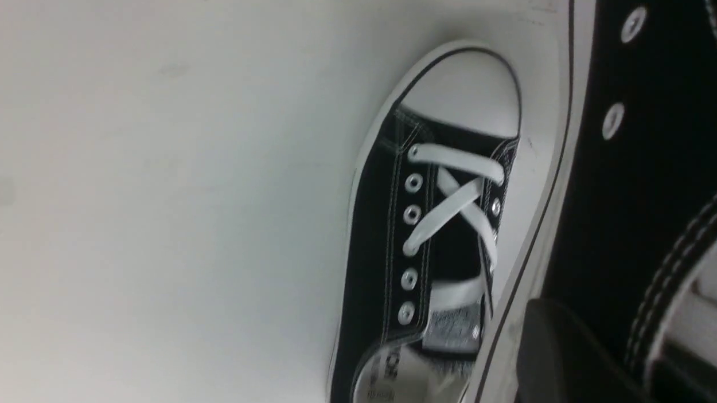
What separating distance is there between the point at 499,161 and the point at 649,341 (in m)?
0.208

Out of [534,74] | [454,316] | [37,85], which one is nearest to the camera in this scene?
[454,316]

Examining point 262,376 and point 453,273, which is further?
point 262,376

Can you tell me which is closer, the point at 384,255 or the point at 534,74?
the point at 384,255

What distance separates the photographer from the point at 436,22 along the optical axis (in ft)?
1.120

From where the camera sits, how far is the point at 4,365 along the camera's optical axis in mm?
322

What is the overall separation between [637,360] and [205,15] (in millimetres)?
306

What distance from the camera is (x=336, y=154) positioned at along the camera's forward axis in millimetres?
339

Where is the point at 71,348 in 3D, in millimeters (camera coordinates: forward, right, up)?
(327, -179, -92)

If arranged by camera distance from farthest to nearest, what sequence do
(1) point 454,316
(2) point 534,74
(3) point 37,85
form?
1. (2) point 534,74
2. (3) point 37,85
3. (1) point 454,316

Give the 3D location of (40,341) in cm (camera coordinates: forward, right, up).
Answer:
(32.4, -19.7, -8.7)

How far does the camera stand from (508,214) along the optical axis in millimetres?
360

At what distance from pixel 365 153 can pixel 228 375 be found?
0.560 ft

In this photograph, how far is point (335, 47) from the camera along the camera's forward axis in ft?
1.095

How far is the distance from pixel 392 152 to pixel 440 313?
0.096m

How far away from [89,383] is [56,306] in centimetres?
5.3

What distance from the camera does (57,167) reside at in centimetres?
31.7

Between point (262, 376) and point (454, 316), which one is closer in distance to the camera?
point (454, 316)

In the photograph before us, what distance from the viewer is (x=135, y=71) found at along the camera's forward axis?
1.046ft

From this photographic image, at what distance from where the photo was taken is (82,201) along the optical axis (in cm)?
32.1

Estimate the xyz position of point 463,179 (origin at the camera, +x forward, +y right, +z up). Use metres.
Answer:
(0.286, 0.058, 0.012)

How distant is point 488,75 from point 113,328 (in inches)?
10.88

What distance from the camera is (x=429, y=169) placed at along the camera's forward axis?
288 mm
